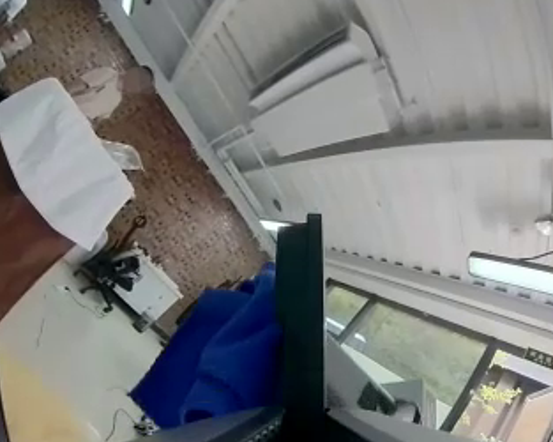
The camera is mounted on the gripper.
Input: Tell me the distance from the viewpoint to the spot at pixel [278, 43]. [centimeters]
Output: ~238.9 cm
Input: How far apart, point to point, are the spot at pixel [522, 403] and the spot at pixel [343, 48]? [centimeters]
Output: ~329.0 cm
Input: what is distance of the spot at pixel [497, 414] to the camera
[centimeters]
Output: ~154.8 cm
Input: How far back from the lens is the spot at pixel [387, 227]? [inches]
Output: ~111.5 in
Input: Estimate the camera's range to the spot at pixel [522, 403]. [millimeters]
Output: ~1477 mm
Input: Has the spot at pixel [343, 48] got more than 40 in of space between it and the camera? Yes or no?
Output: yes
